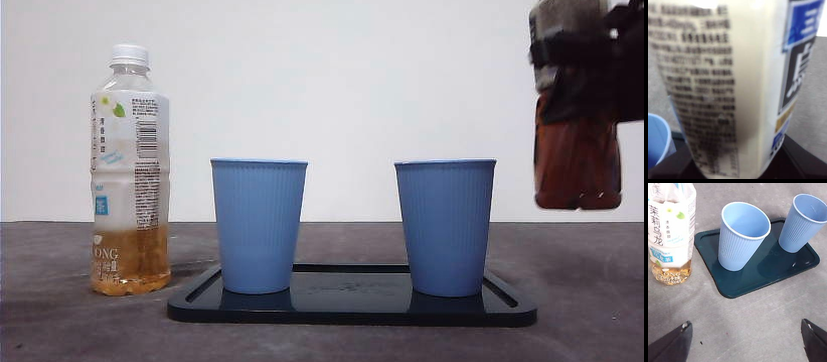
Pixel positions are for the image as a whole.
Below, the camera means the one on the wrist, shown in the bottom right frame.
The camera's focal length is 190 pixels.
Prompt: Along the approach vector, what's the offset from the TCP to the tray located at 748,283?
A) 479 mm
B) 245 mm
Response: B)

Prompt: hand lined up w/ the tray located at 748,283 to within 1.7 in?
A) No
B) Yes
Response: A)

